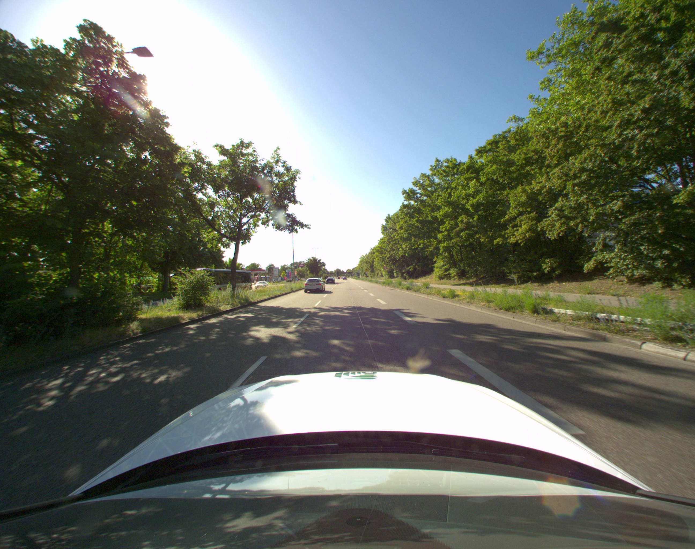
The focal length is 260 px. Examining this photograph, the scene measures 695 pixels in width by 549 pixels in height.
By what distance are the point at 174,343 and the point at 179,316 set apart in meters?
3.58

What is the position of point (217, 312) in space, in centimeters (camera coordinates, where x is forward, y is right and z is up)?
(1094, -567, -166)

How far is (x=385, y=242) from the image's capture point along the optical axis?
170 feet

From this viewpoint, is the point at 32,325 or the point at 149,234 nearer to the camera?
the point at 32,325

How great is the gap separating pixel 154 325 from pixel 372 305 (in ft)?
28.7

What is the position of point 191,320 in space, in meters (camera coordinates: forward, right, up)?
(9.06, -5.63, -1.64)

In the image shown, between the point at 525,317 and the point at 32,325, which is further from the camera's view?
the point at 525,317

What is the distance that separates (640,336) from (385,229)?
47.0 metres

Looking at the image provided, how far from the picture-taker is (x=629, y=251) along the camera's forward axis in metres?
9.64

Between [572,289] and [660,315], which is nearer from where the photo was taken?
[660,315]

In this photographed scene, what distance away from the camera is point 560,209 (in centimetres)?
1039

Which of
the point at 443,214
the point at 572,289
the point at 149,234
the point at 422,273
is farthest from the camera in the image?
the point at 422,273

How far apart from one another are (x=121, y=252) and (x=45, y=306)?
351cm

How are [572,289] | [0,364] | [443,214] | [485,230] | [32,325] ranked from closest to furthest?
[0,364], [32,325], [572,289], [485,230], [443,214]

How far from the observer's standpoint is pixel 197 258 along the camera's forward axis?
136 ft

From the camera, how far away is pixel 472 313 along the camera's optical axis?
9.73 m

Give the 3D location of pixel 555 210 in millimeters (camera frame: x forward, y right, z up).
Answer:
(10294, 8064, 2434)

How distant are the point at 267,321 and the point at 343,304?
5758mm

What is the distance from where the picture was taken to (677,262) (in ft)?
28.2

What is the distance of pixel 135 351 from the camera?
5.53 m

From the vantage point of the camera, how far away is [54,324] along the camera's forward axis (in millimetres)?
6147

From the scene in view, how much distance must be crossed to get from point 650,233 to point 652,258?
39.5 inches

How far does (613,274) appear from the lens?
408 inches
